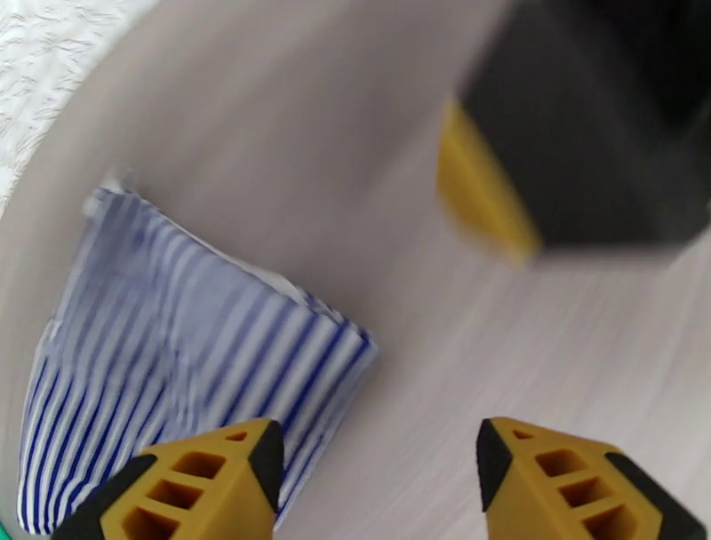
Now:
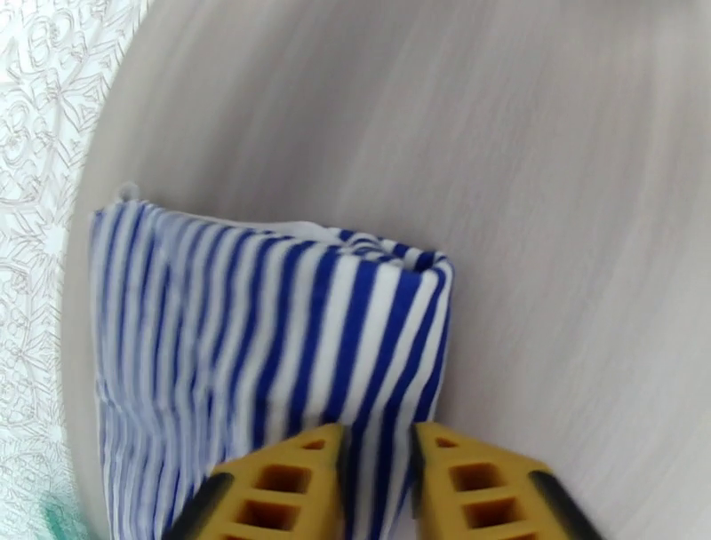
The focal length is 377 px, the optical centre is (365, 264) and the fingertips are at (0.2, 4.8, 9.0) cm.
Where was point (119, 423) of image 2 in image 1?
[57, 383]
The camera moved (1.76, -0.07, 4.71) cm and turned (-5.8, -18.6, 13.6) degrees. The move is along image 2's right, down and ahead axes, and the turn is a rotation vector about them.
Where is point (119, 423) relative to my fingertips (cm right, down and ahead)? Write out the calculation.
In image 1: (57, 383)
Lens distortion: too large to triangulate
Depth by eye ≈ 12.3 cm
Right of the camera ≈ -10.8 cm
Down from the camera ≈ 7.0 cm
Offset = (right, down, depth) - fingertips = (-10.8, 7.0, 12.3) - (0.2, 4.8, 9.0) = (-11.0, 2.2, 3.3) cm
Between the fingers? no
